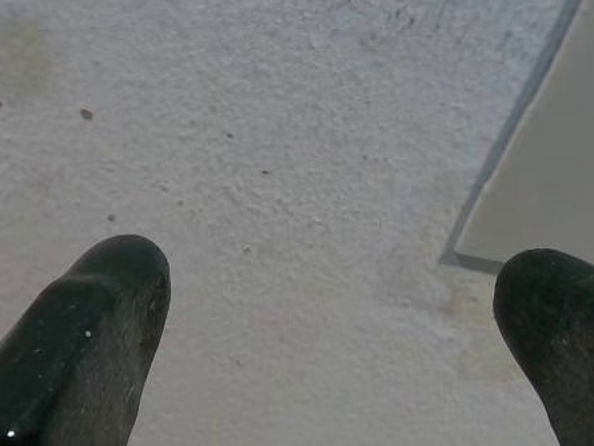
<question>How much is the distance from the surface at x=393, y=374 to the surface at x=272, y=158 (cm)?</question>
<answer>10.5</answer>
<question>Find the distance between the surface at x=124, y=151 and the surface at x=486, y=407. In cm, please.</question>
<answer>17.8</answer>
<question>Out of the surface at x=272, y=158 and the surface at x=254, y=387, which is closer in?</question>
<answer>surface at x=272, y=158</answer>
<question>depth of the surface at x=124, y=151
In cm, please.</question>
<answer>15.9</answer>
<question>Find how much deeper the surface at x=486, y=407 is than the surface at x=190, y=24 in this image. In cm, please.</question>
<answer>8.7</answer>
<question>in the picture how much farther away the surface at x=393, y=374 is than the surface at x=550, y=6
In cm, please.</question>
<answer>7.1</answer>
